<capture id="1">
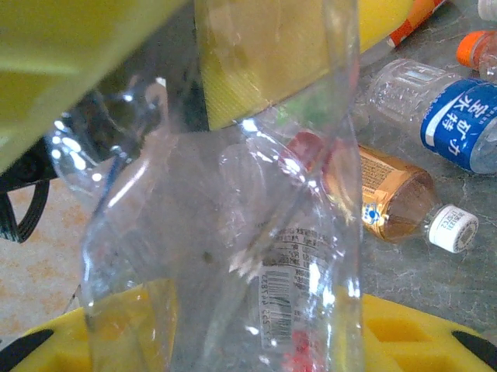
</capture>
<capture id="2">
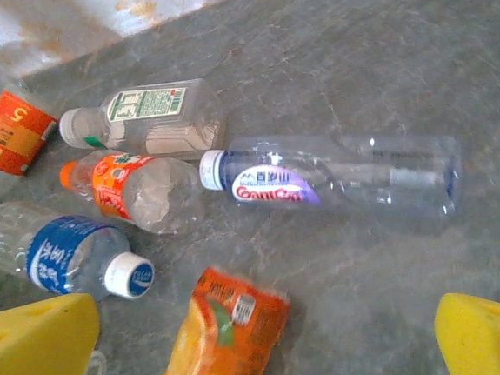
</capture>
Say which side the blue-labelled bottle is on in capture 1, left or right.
right
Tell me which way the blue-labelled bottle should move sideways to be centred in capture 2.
left
